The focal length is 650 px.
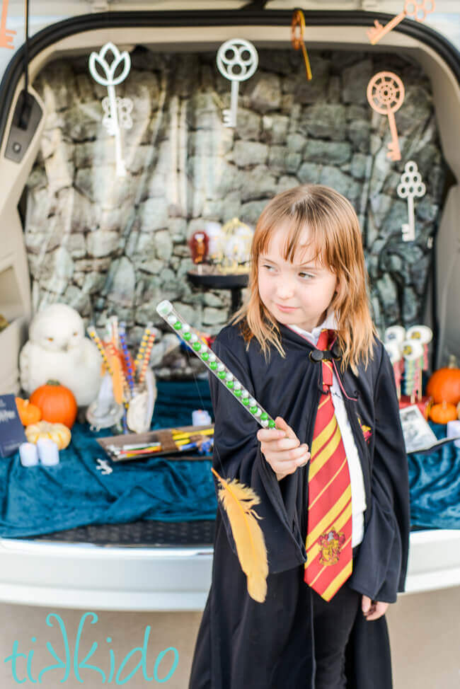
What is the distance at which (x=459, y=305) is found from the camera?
305 centimetres

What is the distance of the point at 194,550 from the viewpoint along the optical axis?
188cm

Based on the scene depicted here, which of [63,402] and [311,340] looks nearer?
[311,340]

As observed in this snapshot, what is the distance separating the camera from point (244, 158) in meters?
3.30

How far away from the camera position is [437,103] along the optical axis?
295 cm

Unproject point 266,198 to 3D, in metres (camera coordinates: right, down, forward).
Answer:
(0.19, -0.76, 3.38)

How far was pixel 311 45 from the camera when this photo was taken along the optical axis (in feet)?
9.11

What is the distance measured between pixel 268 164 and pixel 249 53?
60 centimetres

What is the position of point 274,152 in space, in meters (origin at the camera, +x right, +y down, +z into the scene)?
(0.22, -0.98, 3.30)

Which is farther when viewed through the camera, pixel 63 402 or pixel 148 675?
pixel 63 402

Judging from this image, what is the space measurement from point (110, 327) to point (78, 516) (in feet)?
2.93

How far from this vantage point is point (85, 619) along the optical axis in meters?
2.01

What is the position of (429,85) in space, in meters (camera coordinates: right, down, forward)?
(0.92, -1.19, 2.99)

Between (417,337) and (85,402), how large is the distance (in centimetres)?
151

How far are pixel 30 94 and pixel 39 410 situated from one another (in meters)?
1.25

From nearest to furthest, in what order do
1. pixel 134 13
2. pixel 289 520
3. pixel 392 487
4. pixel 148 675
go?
pixel 289 520 → pixel 392 487 → pixel 148 675 → pixel 134 13

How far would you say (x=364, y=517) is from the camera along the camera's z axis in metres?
1.30

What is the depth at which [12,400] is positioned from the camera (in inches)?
97.2

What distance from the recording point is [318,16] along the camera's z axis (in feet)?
8.33

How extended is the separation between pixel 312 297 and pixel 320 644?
700 millimetres

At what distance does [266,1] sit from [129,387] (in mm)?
1623

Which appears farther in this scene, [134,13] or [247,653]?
[134,13]

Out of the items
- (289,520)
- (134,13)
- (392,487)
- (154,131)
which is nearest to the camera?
(289,520)
